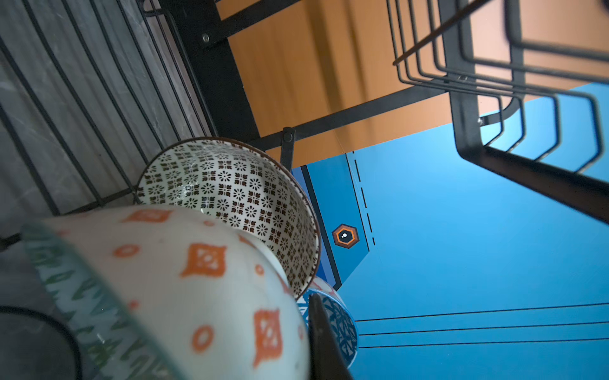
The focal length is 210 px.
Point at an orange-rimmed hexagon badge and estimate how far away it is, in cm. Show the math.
Position in the image: (345, 236)
Edges: (342, 224), (348, 248)
Size in the image = sqrt((348 - 342)^2 + (248 - 224)^2) = 25 px
Actual size: about 4.4 cm
Distance = focal length * actual size / size in the image = 210 * 4.4 / 25 = 37.0 cm
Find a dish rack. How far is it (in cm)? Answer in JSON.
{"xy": [199, 33], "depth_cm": 18.9}
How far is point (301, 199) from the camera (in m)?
0.126
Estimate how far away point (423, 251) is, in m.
0.358
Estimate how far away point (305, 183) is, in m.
0.356
